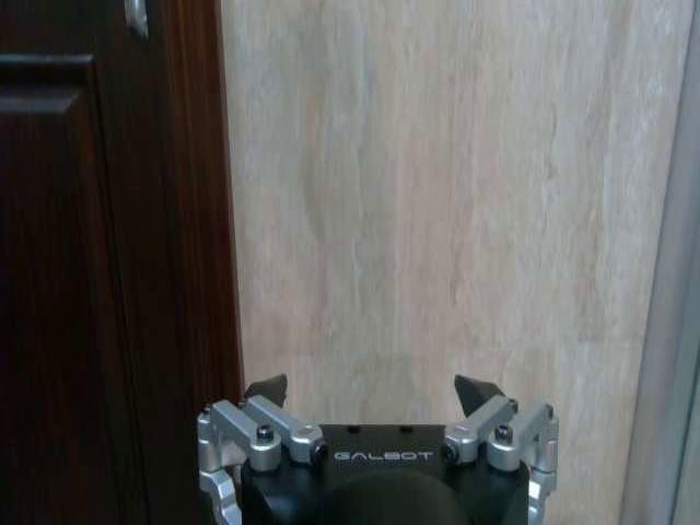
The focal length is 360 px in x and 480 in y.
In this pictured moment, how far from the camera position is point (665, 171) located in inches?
15.70

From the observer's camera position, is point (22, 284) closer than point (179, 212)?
No

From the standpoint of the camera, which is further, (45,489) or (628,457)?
(45,489)

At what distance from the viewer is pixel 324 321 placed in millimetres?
405

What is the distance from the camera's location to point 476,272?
0.41 metres

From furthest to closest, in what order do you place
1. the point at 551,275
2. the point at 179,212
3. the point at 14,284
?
the point at 14,284 → the point at 551,275 → the point at 179,212

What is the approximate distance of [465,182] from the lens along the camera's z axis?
0.39 metres

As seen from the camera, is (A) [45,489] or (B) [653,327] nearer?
(B) [653,327]

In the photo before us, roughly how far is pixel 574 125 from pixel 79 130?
598 mm

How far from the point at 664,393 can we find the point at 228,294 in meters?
0.51

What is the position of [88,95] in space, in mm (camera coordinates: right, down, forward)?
(-333, -164, 439)

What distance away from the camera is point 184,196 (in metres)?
0.35

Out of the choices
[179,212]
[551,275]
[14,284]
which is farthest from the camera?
[14,284]

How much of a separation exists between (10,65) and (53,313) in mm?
240

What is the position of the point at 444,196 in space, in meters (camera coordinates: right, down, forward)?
(0.102, -0.061, 0.390)

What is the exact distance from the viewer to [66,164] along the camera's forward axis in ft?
1.49

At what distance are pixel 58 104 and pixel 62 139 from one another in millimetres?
32

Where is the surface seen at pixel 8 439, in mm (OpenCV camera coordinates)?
(-505, 186, 515)

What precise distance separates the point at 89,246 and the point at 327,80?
370mm

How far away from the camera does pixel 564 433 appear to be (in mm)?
447

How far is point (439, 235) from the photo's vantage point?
397 millimetres

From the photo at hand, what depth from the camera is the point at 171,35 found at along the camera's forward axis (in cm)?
32.7

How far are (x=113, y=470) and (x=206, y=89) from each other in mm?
467
